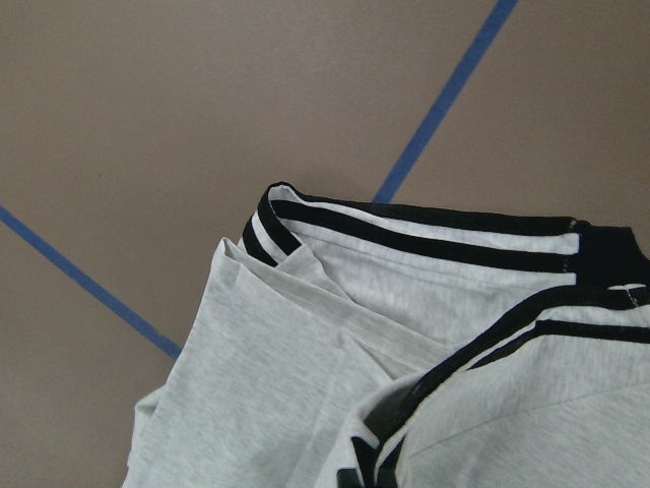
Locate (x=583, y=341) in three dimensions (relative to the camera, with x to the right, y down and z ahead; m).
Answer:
(0.138, 0.053, 0.252)

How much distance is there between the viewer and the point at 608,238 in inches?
10.06

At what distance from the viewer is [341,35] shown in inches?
11.44

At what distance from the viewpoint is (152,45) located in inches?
12.84

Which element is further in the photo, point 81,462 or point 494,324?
point 81,462

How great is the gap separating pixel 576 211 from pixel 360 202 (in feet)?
0.400

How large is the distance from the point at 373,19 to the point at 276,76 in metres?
0.069

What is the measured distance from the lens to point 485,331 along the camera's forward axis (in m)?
0.261

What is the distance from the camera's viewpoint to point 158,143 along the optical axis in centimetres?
32.8

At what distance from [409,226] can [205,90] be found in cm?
16.4

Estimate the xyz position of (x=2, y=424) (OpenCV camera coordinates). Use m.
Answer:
(-0.254, 0.143, 0.367)

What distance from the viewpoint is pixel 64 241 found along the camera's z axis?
0.350 m

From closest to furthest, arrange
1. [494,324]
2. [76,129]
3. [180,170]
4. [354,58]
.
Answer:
[494,324] < [354,58] < [180,170] < [76,129]

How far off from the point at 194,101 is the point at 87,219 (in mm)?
119

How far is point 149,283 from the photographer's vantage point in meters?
0.330

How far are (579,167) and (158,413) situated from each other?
1.013 feet

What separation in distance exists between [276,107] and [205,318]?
5.79 inches

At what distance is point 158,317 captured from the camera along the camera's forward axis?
1.077ft

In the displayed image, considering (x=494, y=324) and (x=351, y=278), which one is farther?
(x=351, y=278)

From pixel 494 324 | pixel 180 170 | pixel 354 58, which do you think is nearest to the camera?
pixel 494 324

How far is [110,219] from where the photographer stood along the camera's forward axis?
13.36 inches

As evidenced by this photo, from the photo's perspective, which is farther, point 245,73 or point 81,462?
point 81,462

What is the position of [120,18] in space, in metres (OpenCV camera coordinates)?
(-0.146, -0.158, 0.332)
